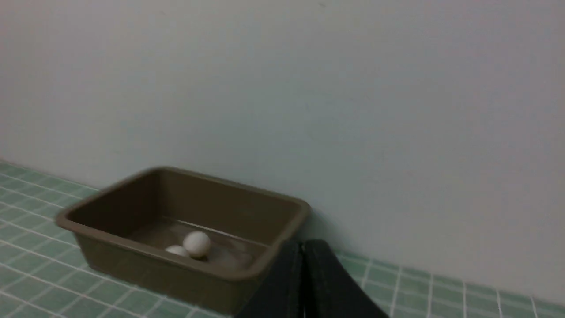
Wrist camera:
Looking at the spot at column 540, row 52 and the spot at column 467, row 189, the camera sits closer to the spot at column 540, row 52.
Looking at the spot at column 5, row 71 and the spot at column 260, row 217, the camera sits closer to the spot at column 260, row 217.
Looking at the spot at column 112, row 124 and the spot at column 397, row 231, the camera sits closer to the spot at column 397, row 231.
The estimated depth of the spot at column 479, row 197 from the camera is 17in.
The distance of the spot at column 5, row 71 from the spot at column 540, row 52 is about 28in.
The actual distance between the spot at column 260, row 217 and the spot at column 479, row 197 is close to 10in.
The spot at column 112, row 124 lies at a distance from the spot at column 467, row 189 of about 19in.
